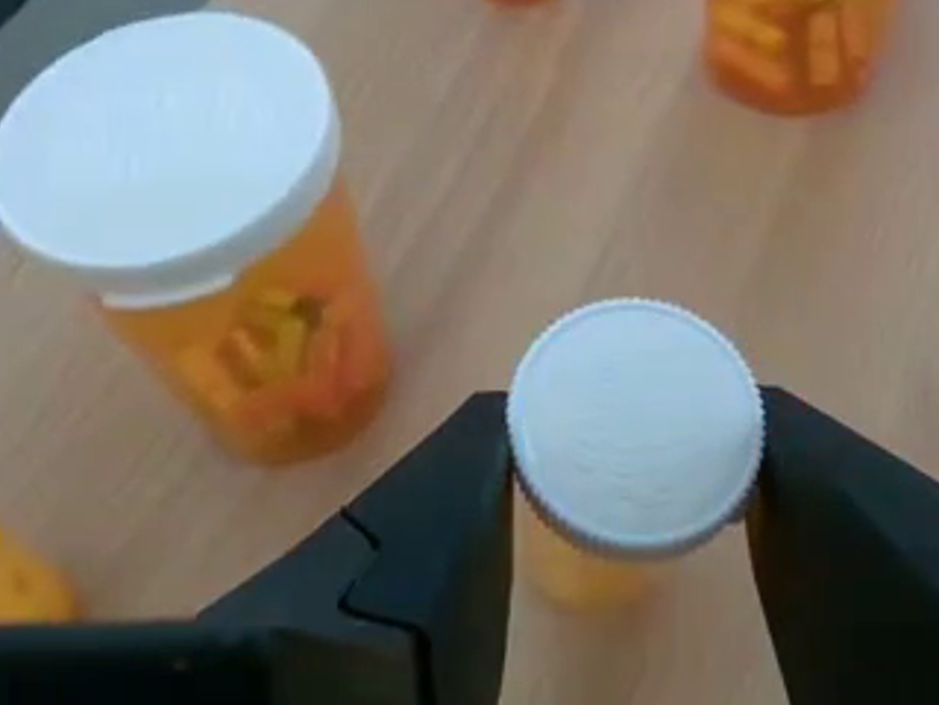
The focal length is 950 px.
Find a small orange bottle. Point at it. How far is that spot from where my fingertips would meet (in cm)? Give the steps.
Where the fingertips would meet: pixel (623, 437), depth: about 11.0 cm
Small orange bottle: pixel (162, 186), depth: about 12.0 cm
Ahead = object depth - fingertip depth = 12.0 - 11.0 = 1.0 cm
Right of the fingertips: about -5.7 cm
Down from the fingertips: about -3.0 cm
Straight-line distance = sqrt(ahead^2 + right^2 + down^2) = sqrt(1.0^2 + (-5.7)^2 + (-3.0)^2) = 6.5 cm
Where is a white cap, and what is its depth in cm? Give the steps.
Location: (632, 403)
Edge pixels: (635, 301), (635, 556)
Apparent span = 556 - 301 = 255 px
Real span: about 2.6 cm
Distance = focal length * real span / apparent span = 950 * 2.6 / 255 = 9.7 cm
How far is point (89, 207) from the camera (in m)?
0.12
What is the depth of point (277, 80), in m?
0.13
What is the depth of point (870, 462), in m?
0.08
